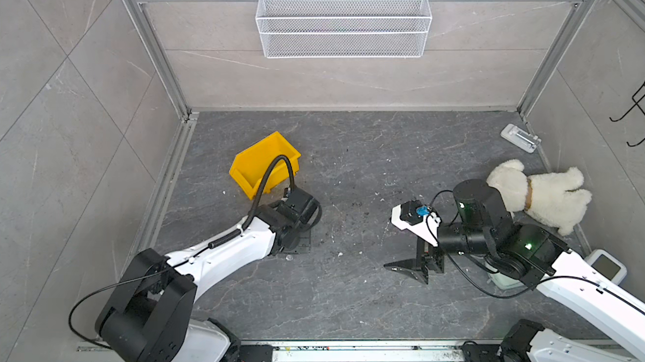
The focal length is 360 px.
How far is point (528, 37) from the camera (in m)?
1.061
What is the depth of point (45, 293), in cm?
68.7
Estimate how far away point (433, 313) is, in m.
0.820
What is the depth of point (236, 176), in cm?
101.4
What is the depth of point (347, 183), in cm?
104.2
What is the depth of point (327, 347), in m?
0.782
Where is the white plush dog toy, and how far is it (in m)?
(552, 199), 0.913 m
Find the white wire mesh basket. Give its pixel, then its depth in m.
(310, 28), 1.029 m
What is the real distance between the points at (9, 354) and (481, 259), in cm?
96.6
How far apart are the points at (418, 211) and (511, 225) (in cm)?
14.7
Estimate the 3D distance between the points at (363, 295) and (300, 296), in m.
0.148
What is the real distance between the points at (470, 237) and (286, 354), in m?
0.482
